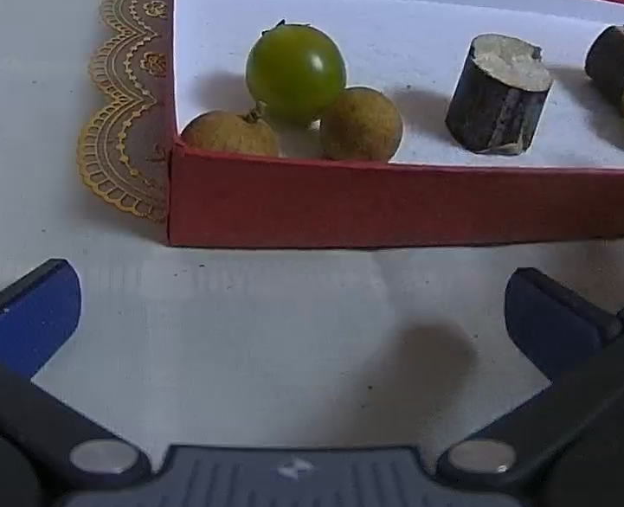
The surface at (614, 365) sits 8.3 cm from the camera.
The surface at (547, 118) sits 26.0 cm from the camera.
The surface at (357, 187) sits 16.9 cm from the camera.
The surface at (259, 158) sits 15.8 cm from the camera.
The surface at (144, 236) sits 17.6 cm from the camera.
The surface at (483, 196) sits 17.9 cm from the camera.
